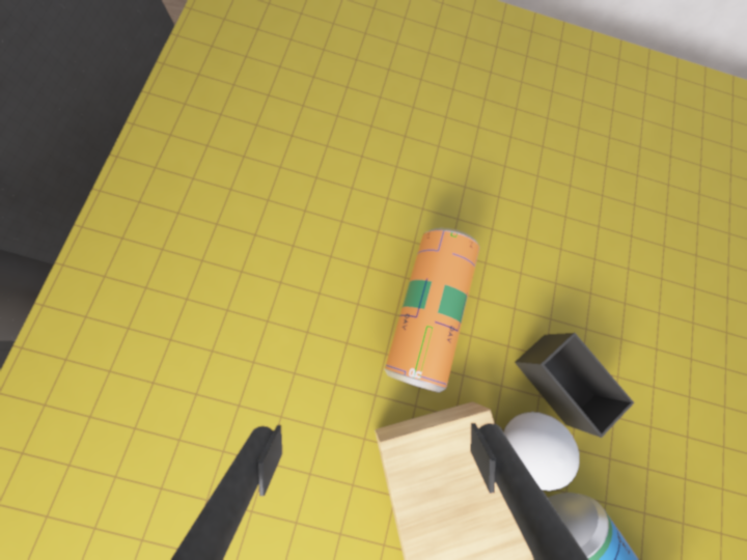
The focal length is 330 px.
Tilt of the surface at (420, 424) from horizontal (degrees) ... 89°
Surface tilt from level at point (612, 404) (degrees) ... 89°
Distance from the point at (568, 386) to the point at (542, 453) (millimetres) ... 92 mm
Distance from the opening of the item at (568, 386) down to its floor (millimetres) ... 41 mm
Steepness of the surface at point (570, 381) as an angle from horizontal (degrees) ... 0°
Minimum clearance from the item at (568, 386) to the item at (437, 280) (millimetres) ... 68 mm
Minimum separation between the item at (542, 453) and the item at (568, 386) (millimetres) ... 14 mm
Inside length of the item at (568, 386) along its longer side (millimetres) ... 69 mm
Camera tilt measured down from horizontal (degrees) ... 77°
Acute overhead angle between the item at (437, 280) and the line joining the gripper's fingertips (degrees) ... 72°
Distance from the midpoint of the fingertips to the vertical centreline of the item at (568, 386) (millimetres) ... 190 mm
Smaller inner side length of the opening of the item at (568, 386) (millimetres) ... 39 mm
